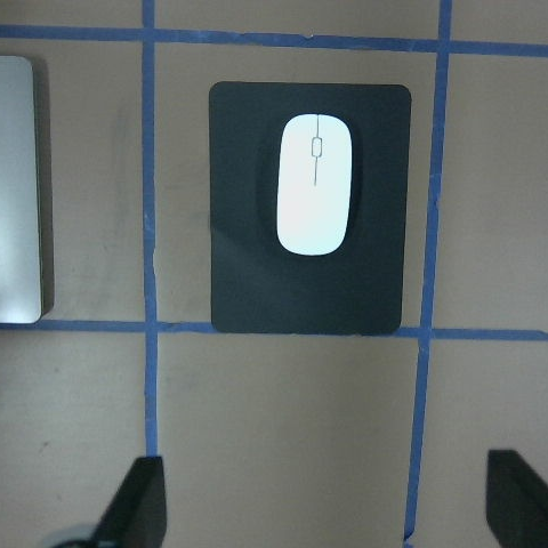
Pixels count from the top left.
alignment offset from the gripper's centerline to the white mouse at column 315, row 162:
right by 1.3 cm / up by 12.2 cm
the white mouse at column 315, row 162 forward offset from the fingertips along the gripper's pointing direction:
27.2 cm
